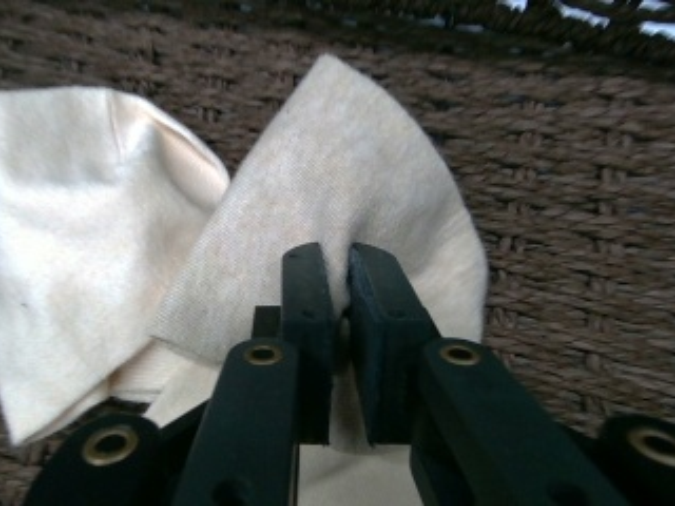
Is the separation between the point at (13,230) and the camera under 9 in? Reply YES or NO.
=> YES
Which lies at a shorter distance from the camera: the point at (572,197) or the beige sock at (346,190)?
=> the beige sock at (346,190)
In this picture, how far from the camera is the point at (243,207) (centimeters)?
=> 9.2 cm
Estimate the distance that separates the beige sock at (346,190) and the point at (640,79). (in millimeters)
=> 111 mm
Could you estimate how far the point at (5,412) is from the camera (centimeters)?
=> 11.0 cm
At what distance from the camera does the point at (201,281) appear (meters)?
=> 0.091 m
